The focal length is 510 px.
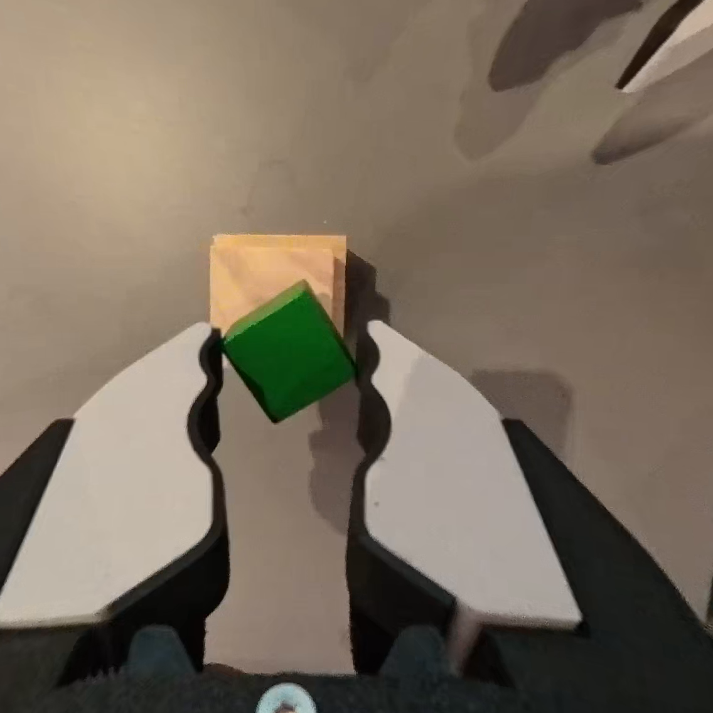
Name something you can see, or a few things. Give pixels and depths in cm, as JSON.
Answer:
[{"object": "top wooden cube", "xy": [265, 278], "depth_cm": 15.6}, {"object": "green cube", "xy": [289, 350], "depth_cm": 12.0}]

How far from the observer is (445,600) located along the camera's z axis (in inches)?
2.55

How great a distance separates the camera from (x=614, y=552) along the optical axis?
0.074 meters

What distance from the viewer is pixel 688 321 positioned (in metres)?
0.267

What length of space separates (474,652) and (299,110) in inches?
8.95

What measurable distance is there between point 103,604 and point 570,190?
0.834 ft

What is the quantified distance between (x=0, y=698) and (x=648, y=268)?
28.4 centimetres

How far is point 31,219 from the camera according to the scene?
22.6 cm

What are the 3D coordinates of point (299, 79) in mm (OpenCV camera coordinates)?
(-28, -125, 229)

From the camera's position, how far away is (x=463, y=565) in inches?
2.73

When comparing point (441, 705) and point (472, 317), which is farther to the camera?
point (472, 317)

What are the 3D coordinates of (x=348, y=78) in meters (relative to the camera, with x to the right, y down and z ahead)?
(-0.006, -0.125, 0.231)

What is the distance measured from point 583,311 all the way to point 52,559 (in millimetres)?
252

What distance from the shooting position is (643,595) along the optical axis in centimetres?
6.9

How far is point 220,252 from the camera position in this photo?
154mm

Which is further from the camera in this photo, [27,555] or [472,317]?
[472,317]

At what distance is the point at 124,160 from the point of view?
0.226m
